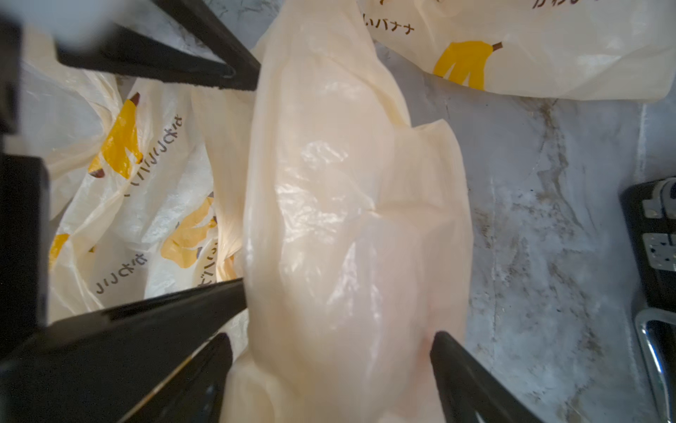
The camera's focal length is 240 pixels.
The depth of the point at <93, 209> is 19.0 cm.
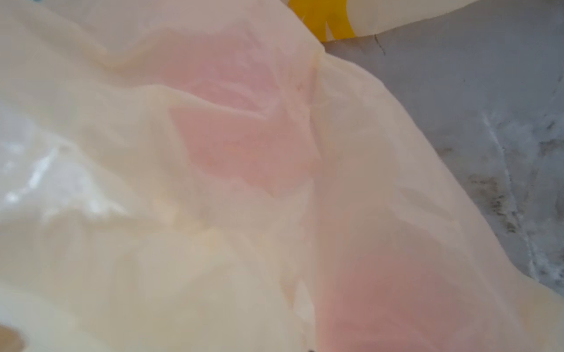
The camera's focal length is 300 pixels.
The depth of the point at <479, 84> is 15.6 cm.
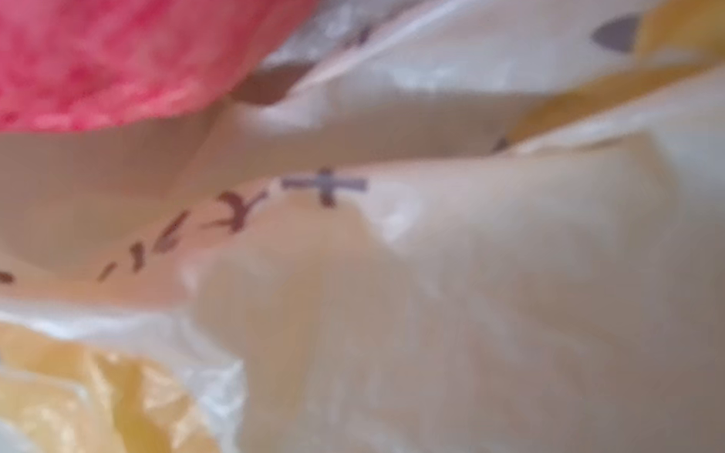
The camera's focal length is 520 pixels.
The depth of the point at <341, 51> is 8.0 cm.
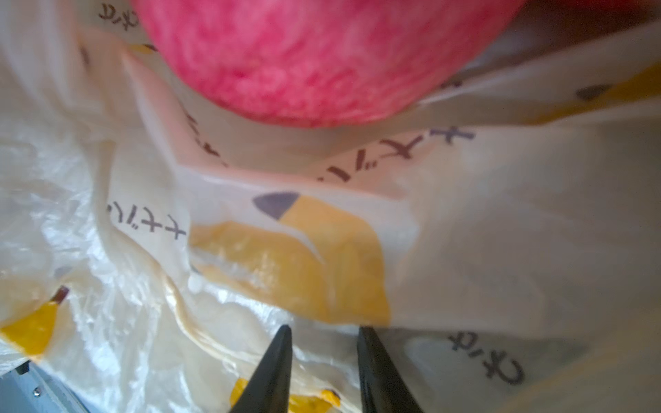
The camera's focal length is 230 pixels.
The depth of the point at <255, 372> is 6.9 cm.
